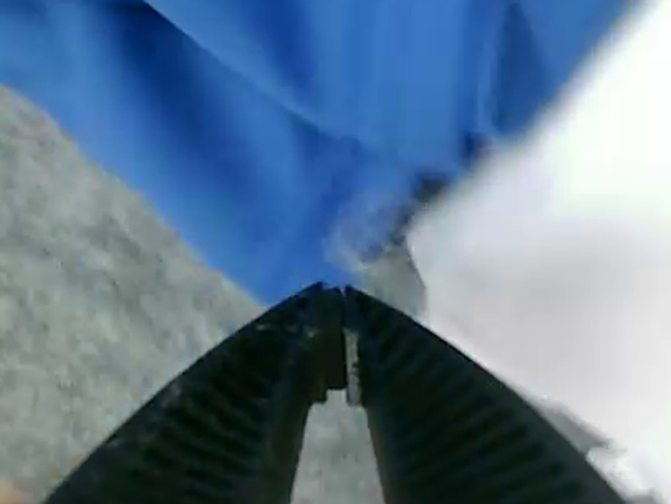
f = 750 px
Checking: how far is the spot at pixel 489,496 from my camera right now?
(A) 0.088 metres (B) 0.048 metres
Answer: (A)
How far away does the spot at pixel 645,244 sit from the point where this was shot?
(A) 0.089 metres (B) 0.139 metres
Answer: (B)
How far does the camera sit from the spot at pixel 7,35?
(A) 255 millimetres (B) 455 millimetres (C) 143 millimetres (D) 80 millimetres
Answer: (C)
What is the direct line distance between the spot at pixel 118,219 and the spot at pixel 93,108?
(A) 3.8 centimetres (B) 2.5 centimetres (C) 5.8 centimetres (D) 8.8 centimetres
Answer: (A)
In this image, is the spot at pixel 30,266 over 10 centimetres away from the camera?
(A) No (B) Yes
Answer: (B)
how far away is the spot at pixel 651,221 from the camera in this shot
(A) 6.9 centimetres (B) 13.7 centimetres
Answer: (B)
